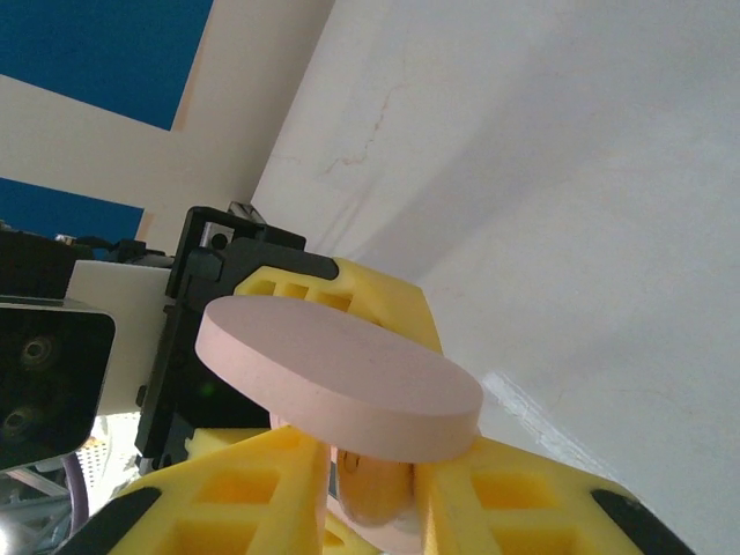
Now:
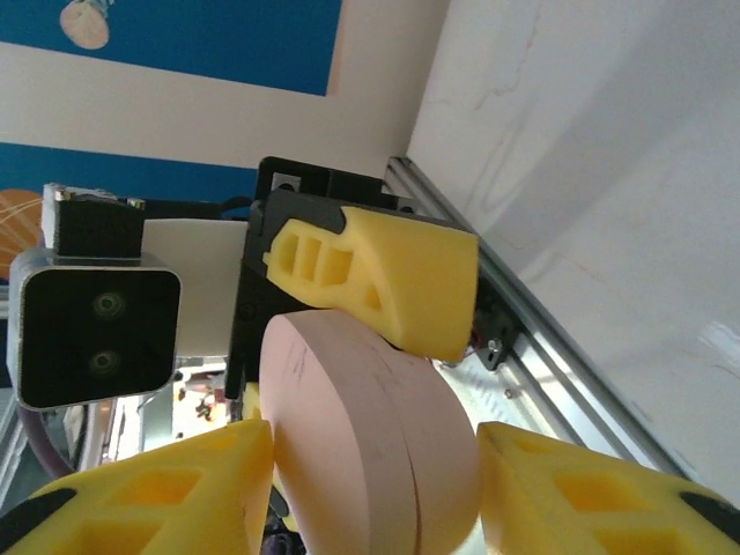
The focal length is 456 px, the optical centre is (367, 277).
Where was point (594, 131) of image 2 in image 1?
[428, 212]
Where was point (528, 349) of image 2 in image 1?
hidden
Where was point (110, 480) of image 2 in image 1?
on the gripper
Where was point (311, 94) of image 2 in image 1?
[154, 126]
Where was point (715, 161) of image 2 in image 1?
[515, 251]
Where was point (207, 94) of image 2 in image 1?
[23, 101]
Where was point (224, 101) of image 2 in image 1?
[46, 113]
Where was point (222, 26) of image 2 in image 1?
[55, 32]
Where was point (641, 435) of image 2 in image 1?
hidden
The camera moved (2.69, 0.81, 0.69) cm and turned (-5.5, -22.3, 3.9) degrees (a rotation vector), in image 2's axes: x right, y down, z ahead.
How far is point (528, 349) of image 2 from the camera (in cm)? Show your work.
Match in image 1: hidden, so can't triangulate
Depth by eye: about 43.7 cm
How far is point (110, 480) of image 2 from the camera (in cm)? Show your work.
Match in image 1: it moves with the camera, so can't triangulate
Depth by eye: about 6.6 cm
